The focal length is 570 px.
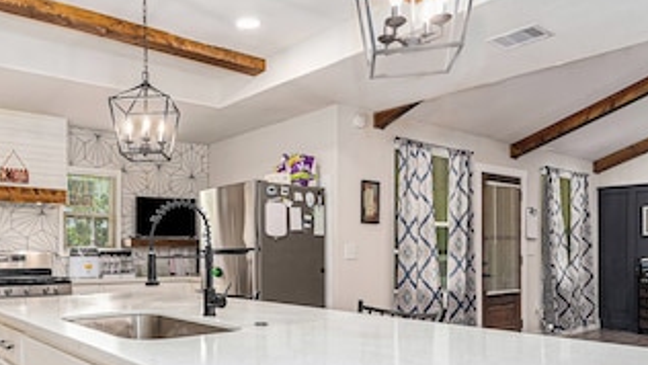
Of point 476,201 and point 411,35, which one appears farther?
point 476,201

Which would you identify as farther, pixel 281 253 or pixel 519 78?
pixel 519 78

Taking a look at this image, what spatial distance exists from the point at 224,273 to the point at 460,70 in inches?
92.7

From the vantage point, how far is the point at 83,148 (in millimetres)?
5364

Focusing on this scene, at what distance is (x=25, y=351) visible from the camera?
1944 mm

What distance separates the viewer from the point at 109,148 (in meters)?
5.57

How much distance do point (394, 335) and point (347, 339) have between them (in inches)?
6.5

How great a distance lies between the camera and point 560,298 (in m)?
7.81

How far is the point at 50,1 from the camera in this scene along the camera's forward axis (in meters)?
3.35

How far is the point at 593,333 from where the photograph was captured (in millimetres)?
8161

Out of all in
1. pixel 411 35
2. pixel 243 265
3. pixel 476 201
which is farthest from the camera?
pixel 476 201

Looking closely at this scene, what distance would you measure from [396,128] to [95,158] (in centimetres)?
297

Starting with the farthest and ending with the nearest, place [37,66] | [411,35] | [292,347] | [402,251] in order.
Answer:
1. [402,251]
2. [37,66]
3. [411,35]
4. [292,347]

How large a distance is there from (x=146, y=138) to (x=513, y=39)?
2.30 m

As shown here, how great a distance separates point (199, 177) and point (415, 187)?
2314 mm

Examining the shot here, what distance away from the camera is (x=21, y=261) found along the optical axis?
4.67 m

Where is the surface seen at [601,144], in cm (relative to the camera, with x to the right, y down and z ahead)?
(357, -43, 843)

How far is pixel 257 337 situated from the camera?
164cm

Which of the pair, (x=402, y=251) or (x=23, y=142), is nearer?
(x=23, y=142)

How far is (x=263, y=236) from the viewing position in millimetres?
4508

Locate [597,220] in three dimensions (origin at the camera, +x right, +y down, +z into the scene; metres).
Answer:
(3.83, 0.61, 9.02)

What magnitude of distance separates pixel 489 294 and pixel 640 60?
2.72 meters

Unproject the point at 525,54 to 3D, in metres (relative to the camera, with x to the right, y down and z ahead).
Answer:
(1.26, -0.80, 4.10)
